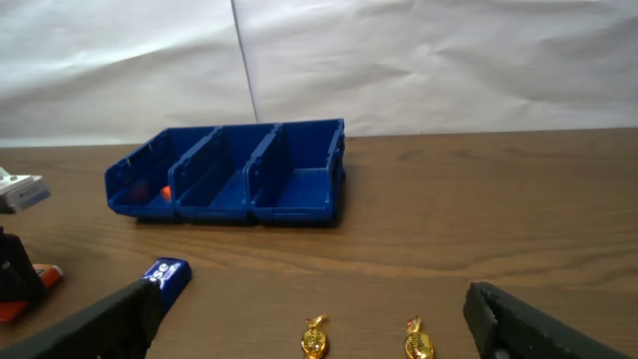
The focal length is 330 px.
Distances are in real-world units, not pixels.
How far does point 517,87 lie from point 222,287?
52.1 cm

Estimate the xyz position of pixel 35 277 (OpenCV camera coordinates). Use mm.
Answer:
(-291, 98, 335)

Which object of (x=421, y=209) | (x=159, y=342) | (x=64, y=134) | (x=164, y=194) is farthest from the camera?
(x=64, y=134)

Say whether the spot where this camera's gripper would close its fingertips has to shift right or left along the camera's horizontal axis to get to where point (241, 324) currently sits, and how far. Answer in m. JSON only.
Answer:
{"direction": "left", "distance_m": 0.068}

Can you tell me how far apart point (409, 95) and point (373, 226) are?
276mm

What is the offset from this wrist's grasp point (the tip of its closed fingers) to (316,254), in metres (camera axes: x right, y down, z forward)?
(-0.001, 0.049, 0.258)

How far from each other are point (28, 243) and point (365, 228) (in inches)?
17.89

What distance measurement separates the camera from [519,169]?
17.83 inches

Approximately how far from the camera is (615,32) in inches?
17.96

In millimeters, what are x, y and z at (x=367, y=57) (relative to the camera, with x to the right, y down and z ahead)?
(82, -205, 534)

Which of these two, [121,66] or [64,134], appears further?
[64,134]

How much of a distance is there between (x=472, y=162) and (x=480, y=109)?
116 millimetres

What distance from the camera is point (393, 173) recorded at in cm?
48.8

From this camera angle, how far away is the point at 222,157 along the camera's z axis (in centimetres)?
50.2

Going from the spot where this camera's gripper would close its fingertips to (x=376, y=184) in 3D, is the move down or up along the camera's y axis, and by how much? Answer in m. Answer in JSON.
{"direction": "up", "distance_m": 0.027}

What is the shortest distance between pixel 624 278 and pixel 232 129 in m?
0.492

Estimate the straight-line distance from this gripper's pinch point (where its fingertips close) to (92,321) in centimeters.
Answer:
5.7

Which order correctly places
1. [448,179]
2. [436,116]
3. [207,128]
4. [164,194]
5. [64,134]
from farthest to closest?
[64,134] > [436,116] > [207,128] > [164,194] > [448,179]

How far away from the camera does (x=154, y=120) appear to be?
0.686m

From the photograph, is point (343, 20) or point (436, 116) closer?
point (343, 20)

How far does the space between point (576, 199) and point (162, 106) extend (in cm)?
70.4

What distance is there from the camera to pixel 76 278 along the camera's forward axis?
37.0 cm

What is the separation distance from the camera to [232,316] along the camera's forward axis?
30.0cm

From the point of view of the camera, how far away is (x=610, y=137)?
49.7 cm

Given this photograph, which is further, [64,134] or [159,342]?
[64,134]

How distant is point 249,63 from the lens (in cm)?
58.0

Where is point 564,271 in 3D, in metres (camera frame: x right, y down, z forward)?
(0.228, 0.082, 0.298)
